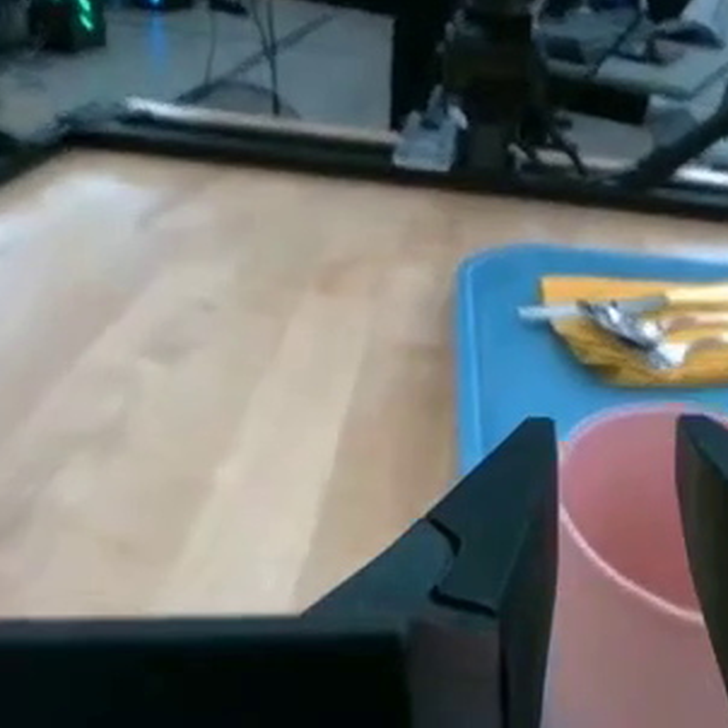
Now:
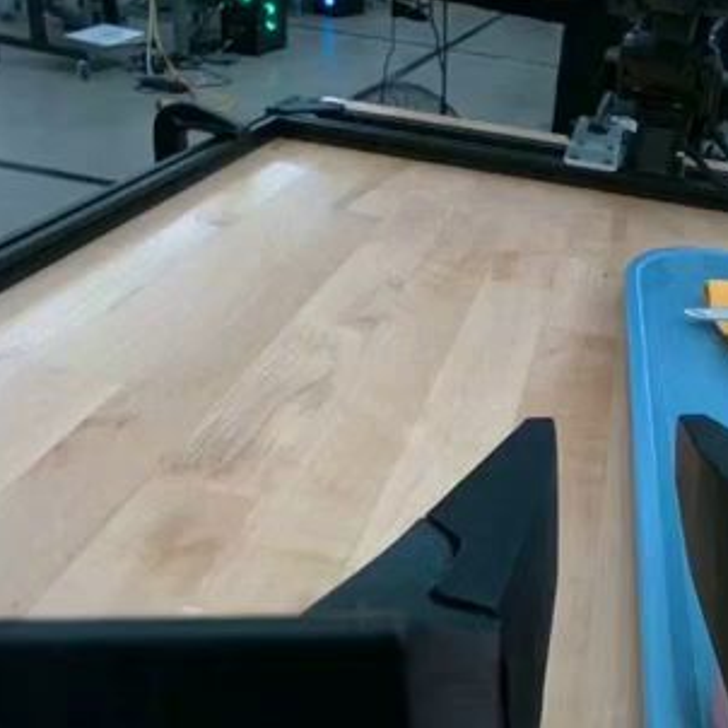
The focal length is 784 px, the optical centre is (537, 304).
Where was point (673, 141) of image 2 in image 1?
[505, 134]
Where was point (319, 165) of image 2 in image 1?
[120, 177]
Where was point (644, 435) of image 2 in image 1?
[470, 448]
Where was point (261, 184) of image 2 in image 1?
[50, 202]
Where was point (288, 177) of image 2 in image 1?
[82, 192]
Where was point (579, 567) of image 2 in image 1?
hidden
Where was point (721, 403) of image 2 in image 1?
[556, 407]
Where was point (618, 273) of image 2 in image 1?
[449, 276]
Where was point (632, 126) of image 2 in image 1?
[463, 121]
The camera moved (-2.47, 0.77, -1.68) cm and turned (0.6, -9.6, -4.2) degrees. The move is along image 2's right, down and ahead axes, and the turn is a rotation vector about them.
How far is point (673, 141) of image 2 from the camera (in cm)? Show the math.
In image 1: (505, 134)
Lens distortion: small
With the camera's turn undone = (505, 134) rotated by (-0.6, 9.6, 4.2) degrees = (649, 144)
Disparity in x = 649 - 673 = -24 px
Pixels from centre = 649 - 537 = 112 px
Depth = (focal length * move right - pixels from centre * move ahead) / disparity = (784 * (-2.47) - 112 * (-1.68)) / (-24) = (-1936.48 - (-188.16)) / (-24) = -1748.32 / (-24) = 72.8 cm
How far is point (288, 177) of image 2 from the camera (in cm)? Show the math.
In image 1: (82, 192)
Lens distortion: small
With the camera's turn undone = (82, 192) rotated by (-0.6, 9.6, 4.2) degrees = (252, 183)
Disparity in x = 252 - 288 = -36 px
Pixels from centre = 252 - 537 = -285 px
Depth = (focal length * move right - pixels from centre * move ahead) / disparity = (784 * (-2.47) - (-285) * (-1.68)) / (-36) = (-1936.48 - 478.8) / (-36) = -2415.28 / (-36) = 67.1 cm
